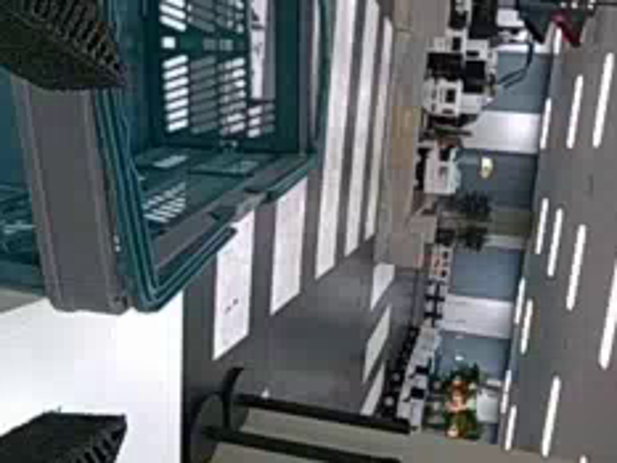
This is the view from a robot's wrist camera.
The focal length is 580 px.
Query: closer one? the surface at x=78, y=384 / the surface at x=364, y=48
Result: The surface at x=78, y=384
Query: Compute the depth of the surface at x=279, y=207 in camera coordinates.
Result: 3.2 m
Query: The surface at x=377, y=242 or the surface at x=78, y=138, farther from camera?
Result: The surface at x=377, y=242
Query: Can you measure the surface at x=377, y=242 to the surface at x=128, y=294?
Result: 6.6 m
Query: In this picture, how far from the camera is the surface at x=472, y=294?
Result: 14.2 m
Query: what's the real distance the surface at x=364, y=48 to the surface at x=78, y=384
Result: 4.7 m
